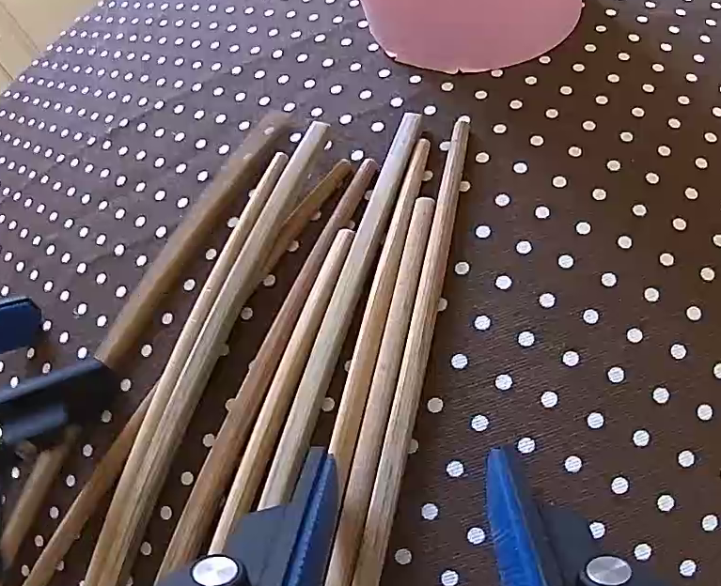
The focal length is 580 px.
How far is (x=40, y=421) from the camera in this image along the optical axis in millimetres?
128

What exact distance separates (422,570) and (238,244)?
10.1 cm

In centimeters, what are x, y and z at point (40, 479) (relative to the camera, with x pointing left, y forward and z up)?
(9.6, 14.7, -5.4)

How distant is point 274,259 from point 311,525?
0.088m

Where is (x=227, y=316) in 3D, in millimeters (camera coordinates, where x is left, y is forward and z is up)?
(36, 153, -6)

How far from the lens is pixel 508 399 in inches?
5.16

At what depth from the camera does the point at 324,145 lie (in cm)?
17.7

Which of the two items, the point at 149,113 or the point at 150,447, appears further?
the point at 149,113

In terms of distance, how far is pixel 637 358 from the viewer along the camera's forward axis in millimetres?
126

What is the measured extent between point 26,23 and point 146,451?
0.892 meters

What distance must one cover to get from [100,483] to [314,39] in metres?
0.171

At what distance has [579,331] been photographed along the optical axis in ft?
0.438

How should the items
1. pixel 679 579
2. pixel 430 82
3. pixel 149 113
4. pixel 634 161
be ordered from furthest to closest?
pixel 149 113, pixel 430 82, pixel 634 161, pixel 679 579

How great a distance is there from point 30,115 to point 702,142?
288mm

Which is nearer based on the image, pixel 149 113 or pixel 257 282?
pixel 257 282

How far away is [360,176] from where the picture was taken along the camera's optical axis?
16.7cm

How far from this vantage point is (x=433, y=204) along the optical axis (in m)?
0.158

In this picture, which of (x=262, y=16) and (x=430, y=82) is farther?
(x=262, y=16)

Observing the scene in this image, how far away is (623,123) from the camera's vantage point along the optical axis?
6.13 inches

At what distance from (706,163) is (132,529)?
7.36 inches

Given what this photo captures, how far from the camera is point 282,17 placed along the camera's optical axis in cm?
22.0

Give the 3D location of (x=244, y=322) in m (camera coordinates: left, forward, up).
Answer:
(0.032, 0.156, -0.008)

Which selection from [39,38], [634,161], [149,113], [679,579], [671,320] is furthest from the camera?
[39,38]
